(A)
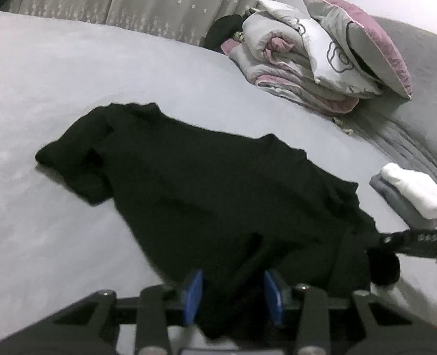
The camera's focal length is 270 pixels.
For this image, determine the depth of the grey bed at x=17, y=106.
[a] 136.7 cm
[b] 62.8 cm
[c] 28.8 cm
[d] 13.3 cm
[c] 28.8 cm
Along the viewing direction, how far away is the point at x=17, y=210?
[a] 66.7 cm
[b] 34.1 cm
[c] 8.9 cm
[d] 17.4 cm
[d] 17.4 cm
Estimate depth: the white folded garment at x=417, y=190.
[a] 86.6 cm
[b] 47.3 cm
[b] 47.3 cm
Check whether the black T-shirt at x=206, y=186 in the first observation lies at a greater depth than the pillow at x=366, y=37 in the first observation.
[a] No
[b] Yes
[a] No
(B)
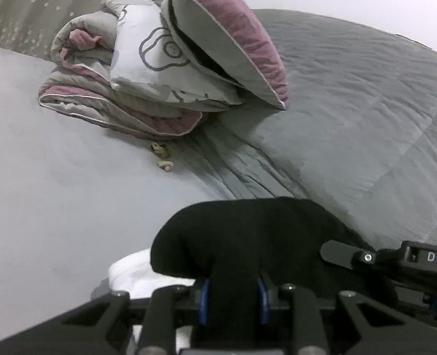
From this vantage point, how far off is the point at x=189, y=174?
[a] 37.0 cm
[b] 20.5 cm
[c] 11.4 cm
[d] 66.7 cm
[d] 66.7 cm
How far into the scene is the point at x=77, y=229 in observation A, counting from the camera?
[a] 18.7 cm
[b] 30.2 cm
[a] 18.7 cm
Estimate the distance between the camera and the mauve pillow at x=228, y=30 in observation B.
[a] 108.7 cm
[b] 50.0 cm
[b] 50.0 cm
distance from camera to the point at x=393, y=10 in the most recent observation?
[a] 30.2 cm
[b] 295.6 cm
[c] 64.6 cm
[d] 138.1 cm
[c] 64.6 cm
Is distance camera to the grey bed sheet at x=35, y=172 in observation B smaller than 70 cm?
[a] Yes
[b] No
[a] Yes
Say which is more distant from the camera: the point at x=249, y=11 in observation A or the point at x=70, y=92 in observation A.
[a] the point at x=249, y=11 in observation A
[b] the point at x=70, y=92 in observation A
[a] the point at x=249, y=11 in observation A
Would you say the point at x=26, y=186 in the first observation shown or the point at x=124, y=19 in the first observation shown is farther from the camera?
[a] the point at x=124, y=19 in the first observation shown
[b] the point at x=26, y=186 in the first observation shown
[a] the point at x=124, y=19 in the first observation shown
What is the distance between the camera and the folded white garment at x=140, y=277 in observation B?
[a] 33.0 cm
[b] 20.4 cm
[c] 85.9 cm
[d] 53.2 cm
[b] 20.4 cm
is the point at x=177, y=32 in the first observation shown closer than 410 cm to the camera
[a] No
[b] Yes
[b] Yes
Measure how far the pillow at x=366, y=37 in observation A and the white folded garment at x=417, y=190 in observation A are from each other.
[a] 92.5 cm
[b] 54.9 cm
[b] 54.9 cm
